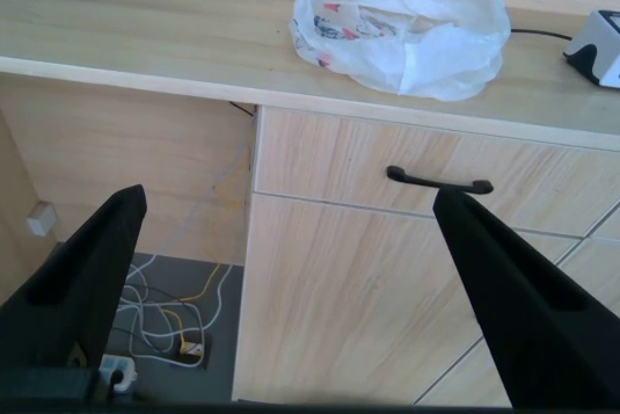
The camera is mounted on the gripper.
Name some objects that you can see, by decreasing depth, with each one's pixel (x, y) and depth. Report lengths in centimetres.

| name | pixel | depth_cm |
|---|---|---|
| white power adapter | [109, 364] | 103.8 |
| wooden cabinet | [342, 304] | 63.7 |

